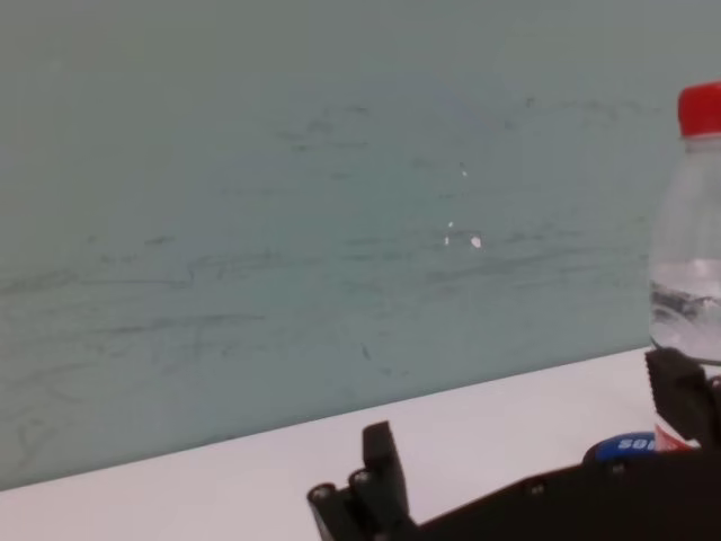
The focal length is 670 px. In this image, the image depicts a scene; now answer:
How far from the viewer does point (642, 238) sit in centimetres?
61.1

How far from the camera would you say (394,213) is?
1.765ft

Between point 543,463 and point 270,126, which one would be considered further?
point 270,126

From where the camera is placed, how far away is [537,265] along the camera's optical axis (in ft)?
1.920

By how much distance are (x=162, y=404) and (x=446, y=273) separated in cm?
24.6

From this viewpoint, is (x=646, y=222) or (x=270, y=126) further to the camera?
(x=646, y=222)

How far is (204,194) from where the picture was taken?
49.2 cm

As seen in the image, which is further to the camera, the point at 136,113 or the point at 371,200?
the point at 371,200

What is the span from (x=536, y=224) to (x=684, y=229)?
1.052ft

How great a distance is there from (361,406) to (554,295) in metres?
0.196

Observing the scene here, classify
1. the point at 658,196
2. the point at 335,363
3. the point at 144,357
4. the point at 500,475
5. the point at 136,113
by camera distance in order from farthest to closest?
the point at 658,196 → the point at 335,363 → the point at 144,357 → the point at 136,113 → the point at 500,475

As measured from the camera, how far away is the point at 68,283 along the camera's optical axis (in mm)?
478

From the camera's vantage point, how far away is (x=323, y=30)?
49.4 centimetres

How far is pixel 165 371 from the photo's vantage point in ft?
1.672

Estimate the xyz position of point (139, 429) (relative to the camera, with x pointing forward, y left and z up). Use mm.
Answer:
(513, 173, -110)

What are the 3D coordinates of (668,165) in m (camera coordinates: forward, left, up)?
(0.604, -0.265, 0.104)

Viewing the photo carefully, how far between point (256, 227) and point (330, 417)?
0.545 feet

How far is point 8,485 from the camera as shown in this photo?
494 mm

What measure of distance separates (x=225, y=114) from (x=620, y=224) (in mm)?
351

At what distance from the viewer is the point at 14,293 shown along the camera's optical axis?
18.44 inches

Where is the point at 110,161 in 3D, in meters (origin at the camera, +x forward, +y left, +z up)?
(0.470, 0.178, 0.084)

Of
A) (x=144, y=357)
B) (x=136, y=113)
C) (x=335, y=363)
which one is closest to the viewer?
(x=136, y=113)

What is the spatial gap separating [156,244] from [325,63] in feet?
0.591
